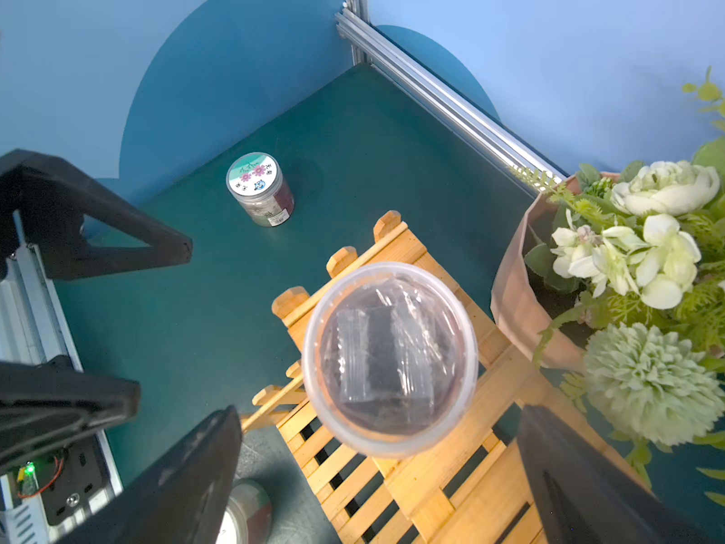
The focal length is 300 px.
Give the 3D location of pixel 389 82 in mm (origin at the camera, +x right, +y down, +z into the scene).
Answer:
(61, -386, 642)

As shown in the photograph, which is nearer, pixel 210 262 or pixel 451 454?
pixel 451 454

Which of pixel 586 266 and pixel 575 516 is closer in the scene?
pixel 575 516

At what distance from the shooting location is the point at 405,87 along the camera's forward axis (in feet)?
1.990

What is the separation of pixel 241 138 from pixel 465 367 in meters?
0.658

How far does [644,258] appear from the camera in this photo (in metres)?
0.163

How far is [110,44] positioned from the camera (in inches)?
16.60

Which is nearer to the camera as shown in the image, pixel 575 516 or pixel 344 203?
pixel 575 516

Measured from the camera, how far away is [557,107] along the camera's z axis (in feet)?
1.339

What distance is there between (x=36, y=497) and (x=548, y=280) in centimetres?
66.9

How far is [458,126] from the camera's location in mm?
518

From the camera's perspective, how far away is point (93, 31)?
0.403 m

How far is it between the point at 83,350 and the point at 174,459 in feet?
1.892

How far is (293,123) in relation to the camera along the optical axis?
0.628m

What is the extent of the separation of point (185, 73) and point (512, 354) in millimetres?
604

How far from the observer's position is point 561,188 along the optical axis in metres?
0.221

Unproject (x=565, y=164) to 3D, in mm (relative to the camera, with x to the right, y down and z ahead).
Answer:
(313, -155, 448)

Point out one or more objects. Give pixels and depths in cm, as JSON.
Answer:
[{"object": "small jar", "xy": [260, 188], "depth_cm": 46.9}]
